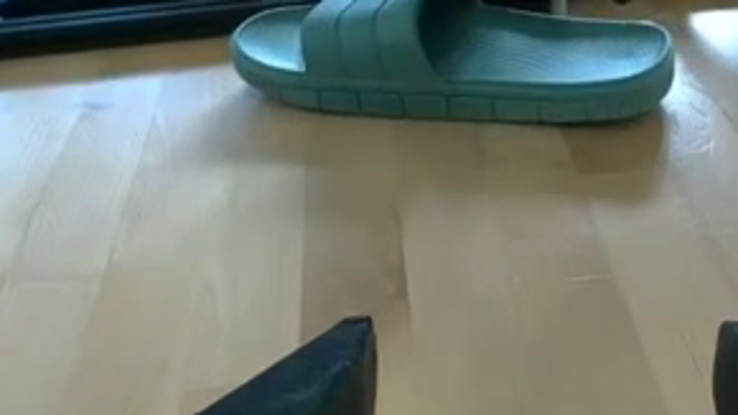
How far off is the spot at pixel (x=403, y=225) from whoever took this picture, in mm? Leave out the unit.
411
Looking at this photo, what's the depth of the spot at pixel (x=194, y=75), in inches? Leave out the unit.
22.0
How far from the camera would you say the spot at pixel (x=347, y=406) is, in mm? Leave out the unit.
87
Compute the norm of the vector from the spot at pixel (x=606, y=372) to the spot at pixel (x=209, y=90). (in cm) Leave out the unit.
32.6
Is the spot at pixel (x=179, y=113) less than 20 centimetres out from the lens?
No
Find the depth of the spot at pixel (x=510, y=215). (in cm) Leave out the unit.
40.6
